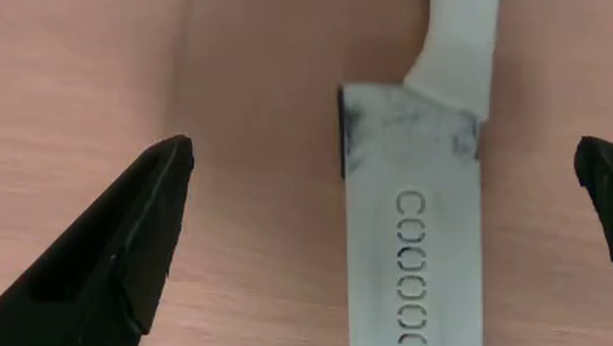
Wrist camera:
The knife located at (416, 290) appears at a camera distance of 17.5 centimeters.
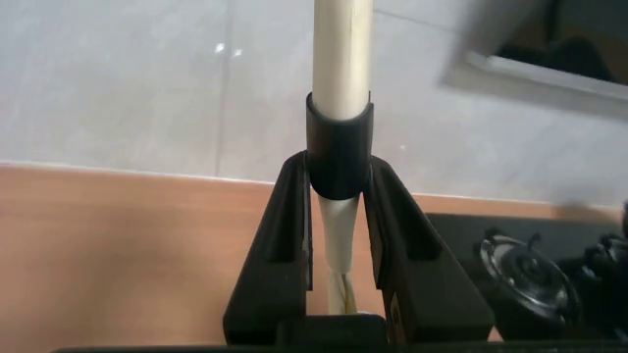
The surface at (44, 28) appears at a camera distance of 46.3 centimeters.
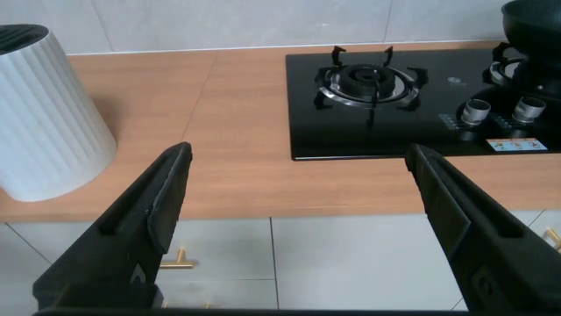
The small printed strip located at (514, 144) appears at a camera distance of 47.9 centimeters.
